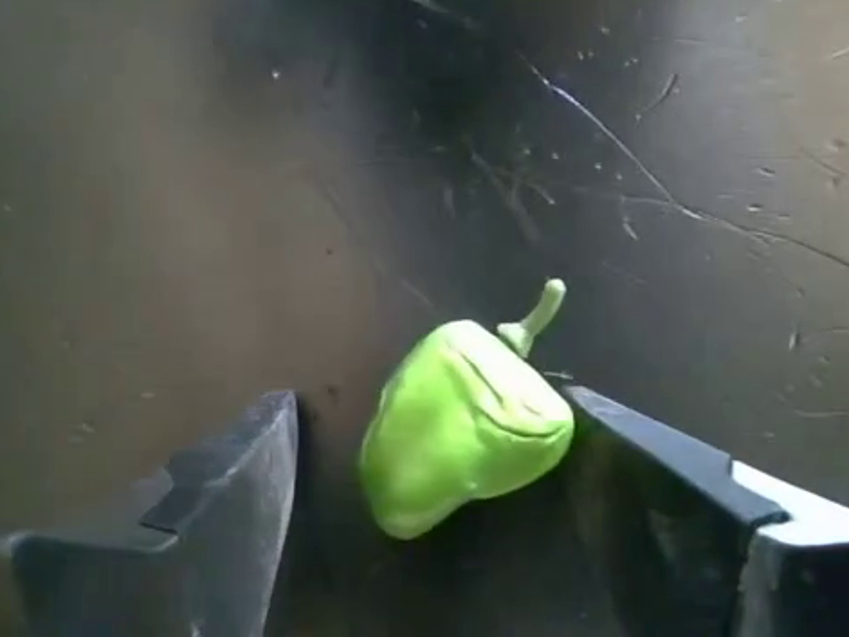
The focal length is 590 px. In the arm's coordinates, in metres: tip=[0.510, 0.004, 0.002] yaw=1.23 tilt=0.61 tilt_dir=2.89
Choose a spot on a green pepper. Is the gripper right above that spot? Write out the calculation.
Green pepper: pixel (462, 426)
Spot straight below the gripper: (437, 414)
Error right in the picture: about 0.003 m
Error up in the picture: about -0.003 m
Picture right, in the arm's axes = (cos(yaw), sin(yaw)) = (cos(1.23), sin(1.23)) = (0.334, 0.942)
Picture up, in the arm's axes = (-sin(yaw), cos(yaw)) = (-0.942, 0.334)
Move = error right * picture right + error up * picture up = 0.003 * (0.334, 0.942) + (-0.003) * (-0.942, 0.334) = (0.004, 0.002) m
New position = tip + move = (0.510, 0.004) + (0.004, 0.002) = (0.514, 0.006) m
Distance to move = sqrt(0.004^2 + 0.002^2) = 0.004 m
Lined up (within 0.02 m)? 0.004 < 0.02, so yes
